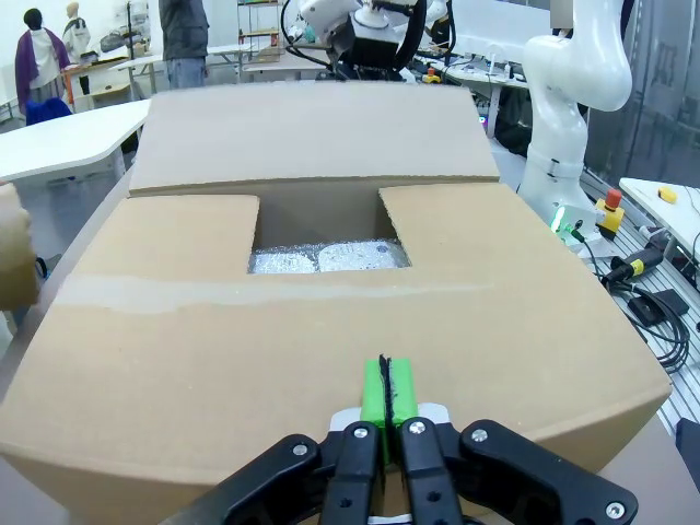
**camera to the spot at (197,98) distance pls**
14.2 inches

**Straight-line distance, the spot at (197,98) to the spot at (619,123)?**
145.1 inches

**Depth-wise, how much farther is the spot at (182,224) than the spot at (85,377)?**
4.7 inches

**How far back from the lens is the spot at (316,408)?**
6.1 inches

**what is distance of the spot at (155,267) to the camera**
9.0 inches

